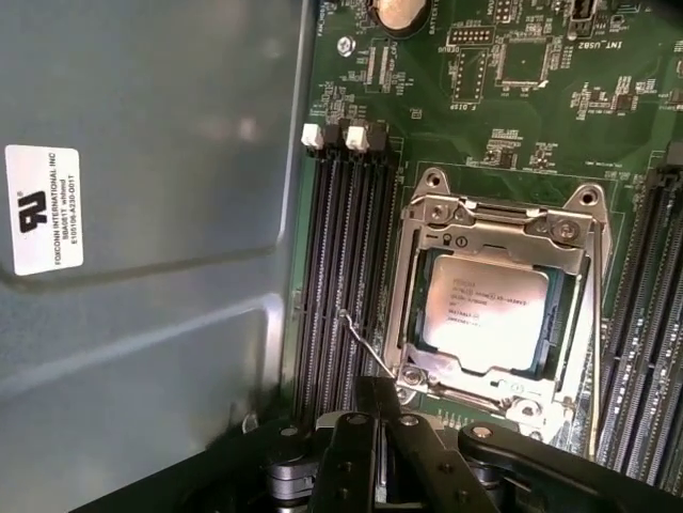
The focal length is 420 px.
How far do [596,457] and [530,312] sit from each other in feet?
0.20

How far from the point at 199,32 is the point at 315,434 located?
12.6cm

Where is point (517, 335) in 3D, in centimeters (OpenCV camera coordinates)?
(6.5, 2.7, 15.7)

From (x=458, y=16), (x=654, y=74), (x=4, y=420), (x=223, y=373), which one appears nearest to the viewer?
(x=4, y=420)

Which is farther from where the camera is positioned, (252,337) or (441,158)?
(252,337)

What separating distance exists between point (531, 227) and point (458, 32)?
79mm

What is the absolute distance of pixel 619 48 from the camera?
139 millimetres

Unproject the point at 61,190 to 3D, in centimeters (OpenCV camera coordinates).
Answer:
(-6.9, -1.7, 10.3)

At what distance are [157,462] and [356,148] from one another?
14.1 cm

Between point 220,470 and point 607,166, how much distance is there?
0.497 ft

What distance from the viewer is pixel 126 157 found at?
0.12 m

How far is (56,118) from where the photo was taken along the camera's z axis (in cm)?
9.9

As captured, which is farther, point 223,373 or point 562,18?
point 223,373

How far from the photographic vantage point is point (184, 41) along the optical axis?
0.416 ft

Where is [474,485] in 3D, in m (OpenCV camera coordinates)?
(0.025, 0.043, 0.079)

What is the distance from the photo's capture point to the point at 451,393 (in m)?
0.17

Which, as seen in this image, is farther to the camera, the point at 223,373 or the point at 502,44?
the point at 223,373

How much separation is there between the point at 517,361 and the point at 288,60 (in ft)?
0.50

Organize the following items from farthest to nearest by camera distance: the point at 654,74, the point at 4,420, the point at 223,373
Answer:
the point at 223,373
the point at 654,74
the point at 4,420

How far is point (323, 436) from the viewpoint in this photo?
0.371 feet

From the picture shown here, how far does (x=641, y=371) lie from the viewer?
146 millimetres

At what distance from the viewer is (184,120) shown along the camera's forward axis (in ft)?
0.43

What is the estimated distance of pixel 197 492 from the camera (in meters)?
0.08
